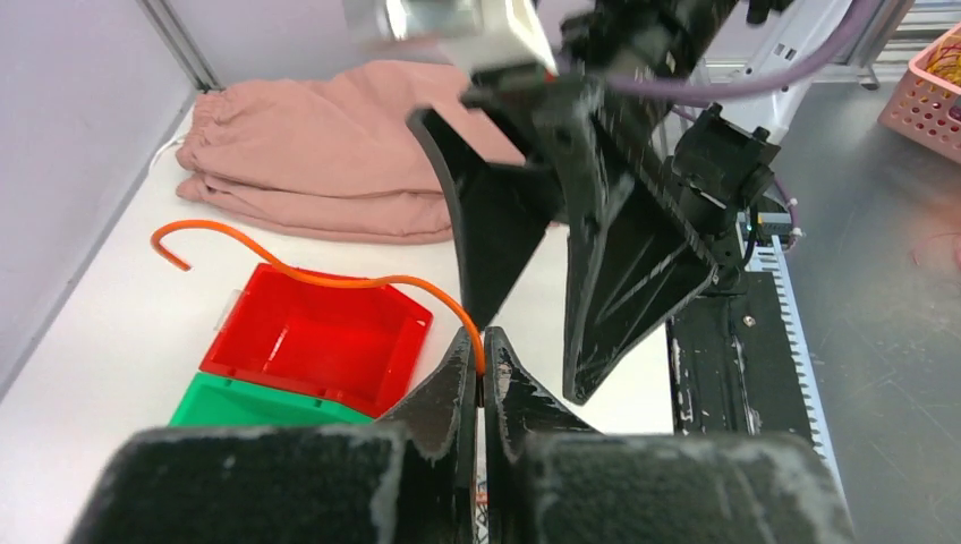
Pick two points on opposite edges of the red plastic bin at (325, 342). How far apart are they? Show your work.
Actual size ≈ 18.2 cm
Opposite edges: (231, 311), (416, 361)
Size in the image = √((416 - 231)² + (361 - 311)²) = 192 px
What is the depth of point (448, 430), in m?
0.07
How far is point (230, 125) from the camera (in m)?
0.67
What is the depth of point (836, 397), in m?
0.45
